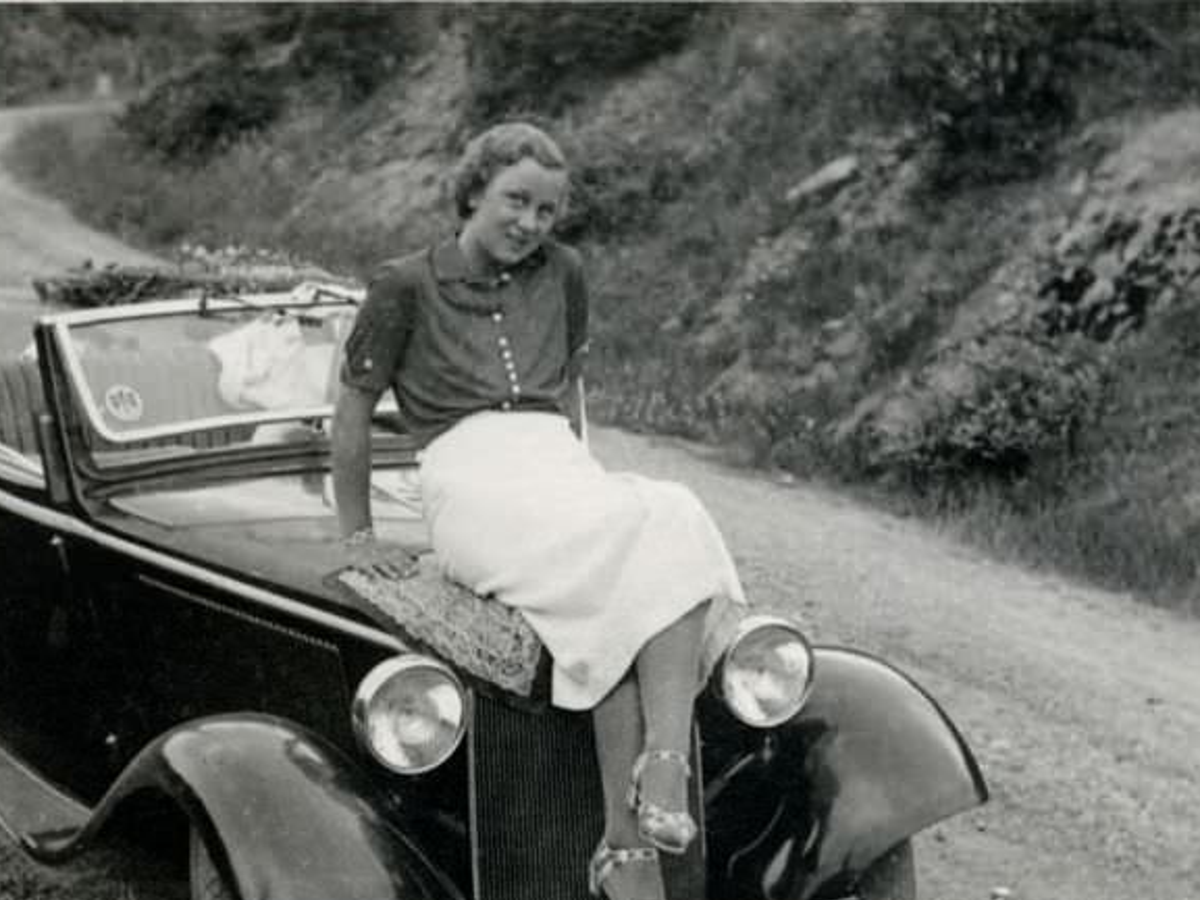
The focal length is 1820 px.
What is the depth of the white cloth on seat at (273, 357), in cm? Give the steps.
Endpoints: (209, 350), (338, 350)
Physical size: about 33.4 cm
Size in the image = 338 - 209 = 129 px
Depth = focal length * physical size / size in the image = 1820 * 33.4 / 129 = 471.2 cm
